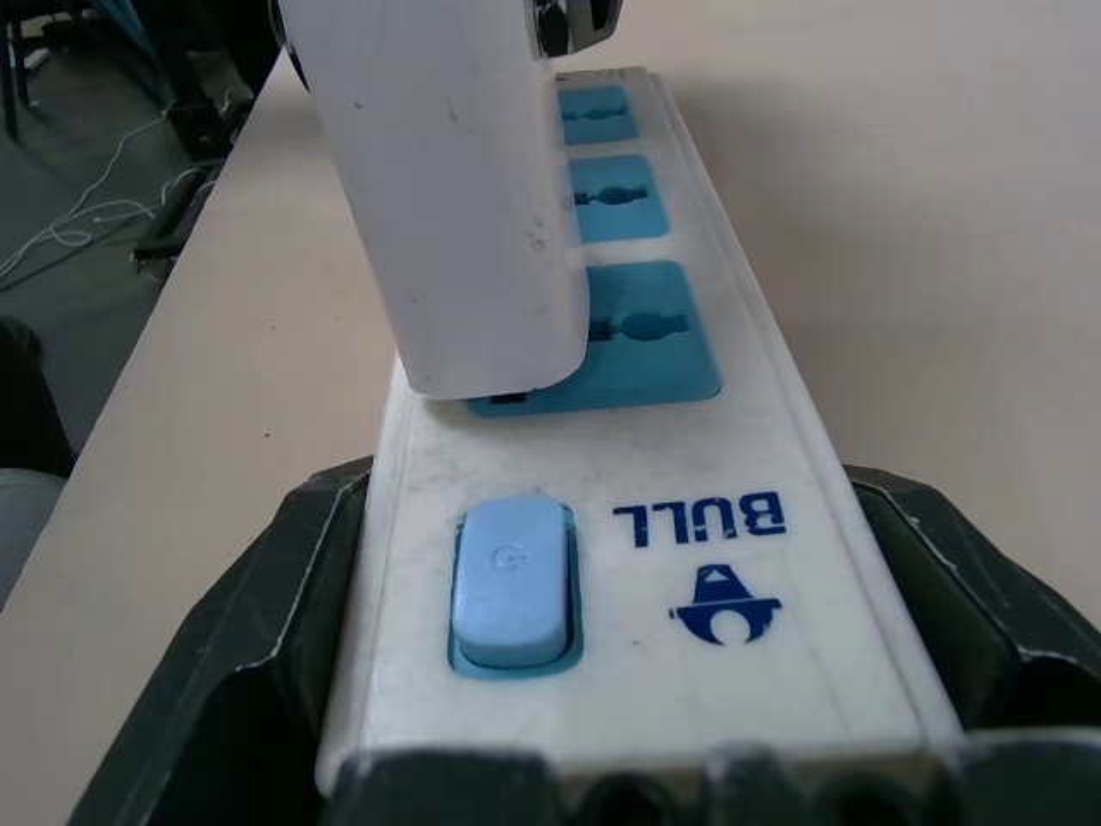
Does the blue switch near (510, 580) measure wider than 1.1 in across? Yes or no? no
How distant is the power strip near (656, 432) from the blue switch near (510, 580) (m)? ~0.025 m
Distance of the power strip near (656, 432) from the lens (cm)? ~7.8 cm
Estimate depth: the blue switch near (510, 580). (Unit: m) ~0.066 m
